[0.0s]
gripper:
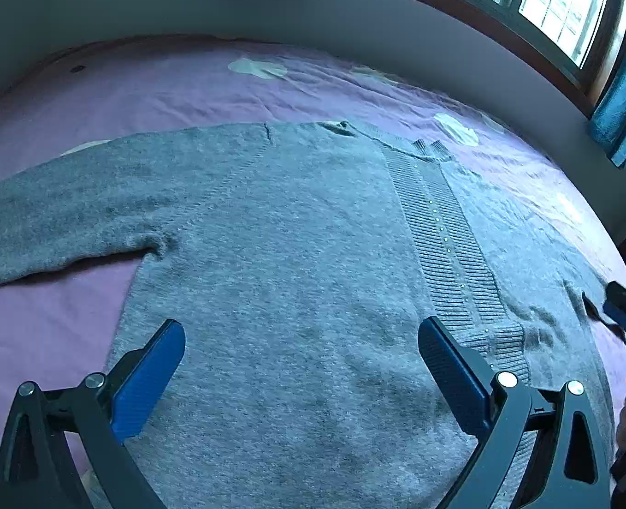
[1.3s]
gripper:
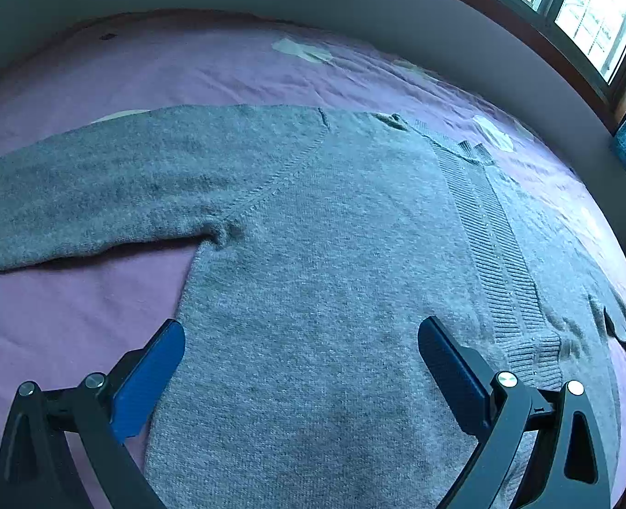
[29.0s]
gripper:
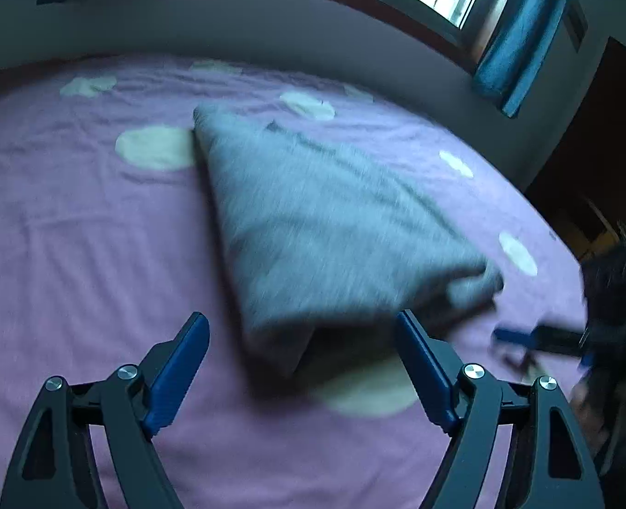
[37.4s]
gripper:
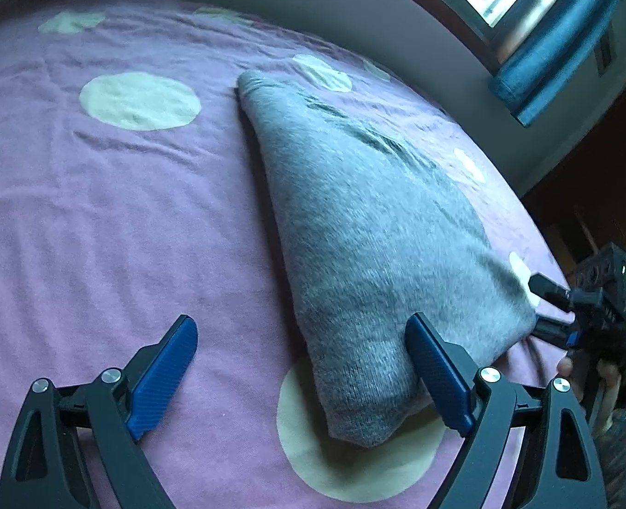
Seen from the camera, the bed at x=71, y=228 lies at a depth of 10 centimetres.
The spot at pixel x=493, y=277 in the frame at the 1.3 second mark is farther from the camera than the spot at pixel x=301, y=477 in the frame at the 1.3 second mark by 11 centimetres.
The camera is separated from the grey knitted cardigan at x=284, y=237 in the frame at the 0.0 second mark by 20 centimetres.
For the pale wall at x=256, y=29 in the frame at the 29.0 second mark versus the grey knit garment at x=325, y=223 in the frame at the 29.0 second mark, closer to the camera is the grey knit garment.
